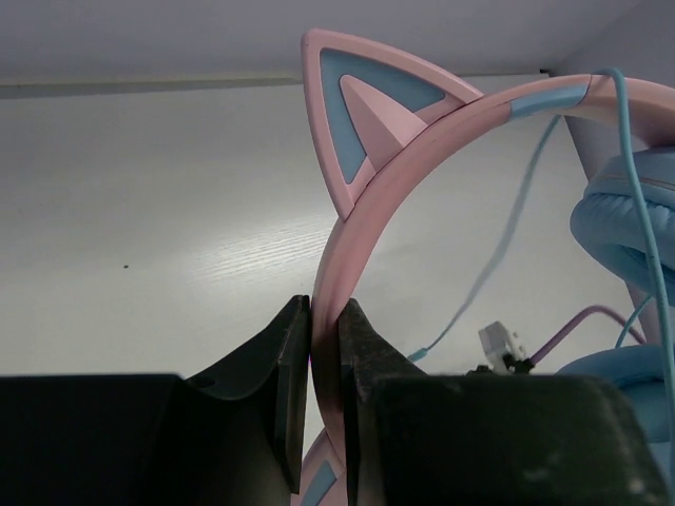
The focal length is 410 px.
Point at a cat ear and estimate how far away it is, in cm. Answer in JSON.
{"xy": [373, 95], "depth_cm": 11.6}
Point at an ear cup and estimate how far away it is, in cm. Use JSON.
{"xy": [603, 221], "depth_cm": 13.8}
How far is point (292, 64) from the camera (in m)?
0.583
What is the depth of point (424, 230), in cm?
62.5
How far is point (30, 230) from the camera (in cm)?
43.1
